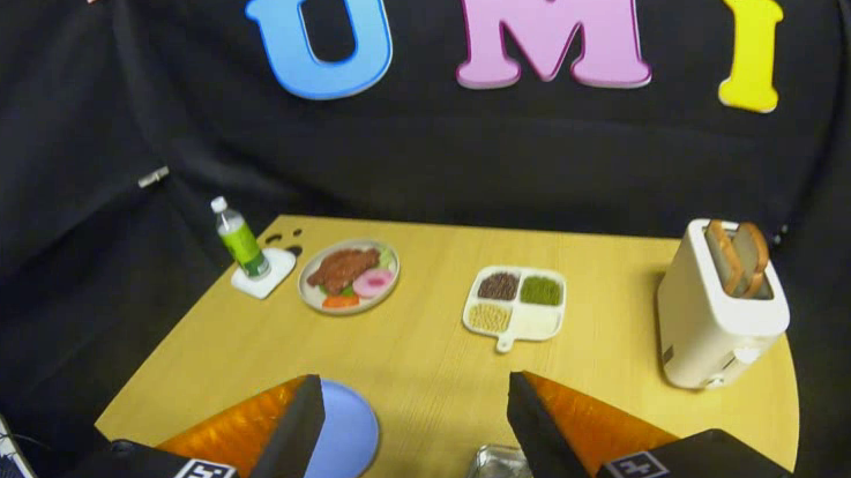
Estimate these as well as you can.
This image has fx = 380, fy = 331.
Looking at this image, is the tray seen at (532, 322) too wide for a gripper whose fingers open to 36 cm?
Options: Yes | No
No
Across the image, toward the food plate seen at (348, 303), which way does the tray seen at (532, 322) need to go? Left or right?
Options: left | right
left
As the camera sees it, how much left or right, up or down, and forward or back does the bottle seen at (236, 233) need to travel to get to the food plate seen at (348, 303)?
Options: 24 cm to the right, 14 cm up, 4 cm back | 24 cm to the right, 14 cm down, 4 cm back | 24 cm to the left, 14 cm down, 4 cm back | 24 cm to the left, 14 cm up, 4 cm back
24 cm to the right, 14 cm down, 4 cm back
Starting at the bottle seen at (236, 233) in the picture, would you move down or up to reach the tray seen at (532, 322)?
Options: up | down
down
